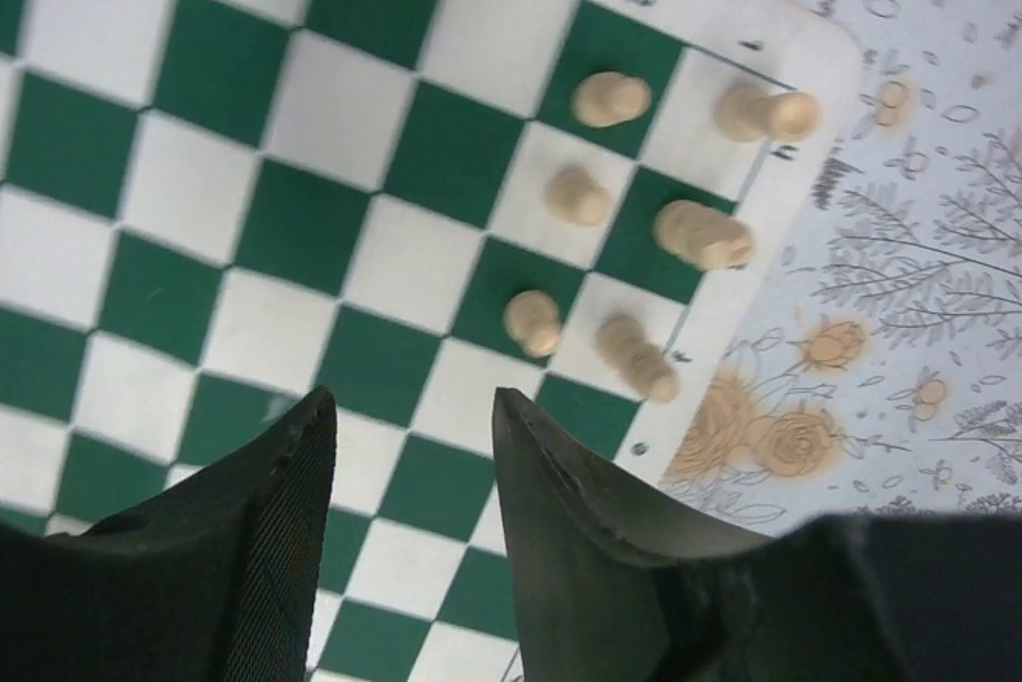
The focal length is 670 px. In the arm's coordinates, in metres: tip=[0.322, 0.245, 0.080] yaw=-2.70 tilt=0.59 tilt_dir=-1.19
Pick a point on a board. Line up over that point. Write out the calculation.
Board: at (274, 133)
Going straight down, the gripper lands at: (408, 310)
Error right in the picture ≈ -0.041 m
Error up in the picture ≈ 0.057 m
Picture right, in the arm's axes = (cos(yaw), sin(yaw)) = (cos(-2.70), sin(-2.70)) = (-0.904, -0.427)
Picture up, in the arm's axes = (-sin(yaw), cos(yaw)) = (0.427, -0.904)
Move = error right · picture right + error up · picture up = -0.041 · (-0.904, -0.427) + 0.057 · (0.427, -0.904) = (0.061, -0.034) m
New position = tip + move = (0.322, 0.245) + (0.061, -0.034) = (0.383, 0.211) m
Distance to move = √(0.061² + (-0.034)²) = 0.070 m
Already lined up (within 0.02 m)? 0.070 ≥ 0.02, so no
